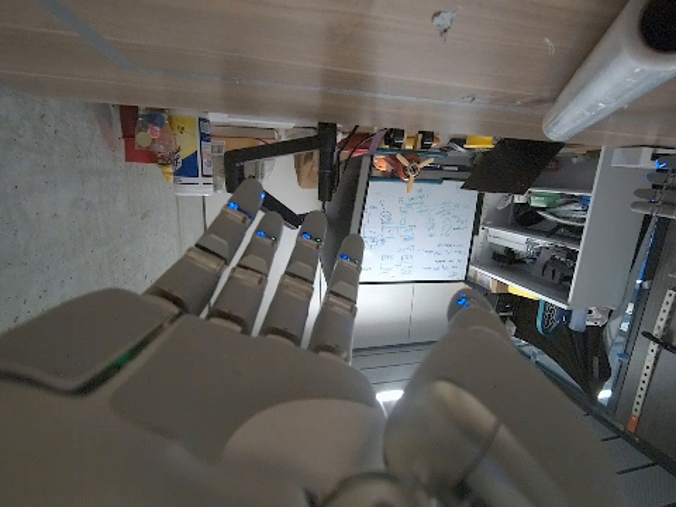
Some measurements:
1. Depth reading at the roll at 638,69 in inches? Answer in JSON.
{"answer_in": 6.6}
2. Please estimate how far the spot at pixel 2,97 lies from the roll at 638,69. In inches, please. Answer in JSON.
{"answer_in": 29.2}
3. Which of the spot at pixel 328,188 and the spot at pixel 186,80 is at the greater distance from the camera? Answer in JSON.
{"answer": "spot at pixel 328,188"}
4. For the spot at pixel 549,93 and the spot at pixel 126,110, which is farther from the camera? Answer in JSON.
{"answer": "spot at pixel 126,110"}
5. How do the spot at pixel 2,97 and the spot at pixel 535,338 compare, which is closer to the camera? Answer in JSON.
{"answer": "spot at pixel 2,97"}
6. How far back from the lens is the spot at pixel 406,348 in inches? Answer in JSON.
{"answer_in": 118.3}
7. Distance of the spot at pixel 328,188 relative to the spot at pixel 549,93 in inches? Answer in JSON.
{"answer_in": 18.1}
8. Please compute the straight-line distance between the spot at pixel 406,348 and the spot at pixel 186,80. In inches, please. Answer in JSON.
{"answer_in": 115.6}
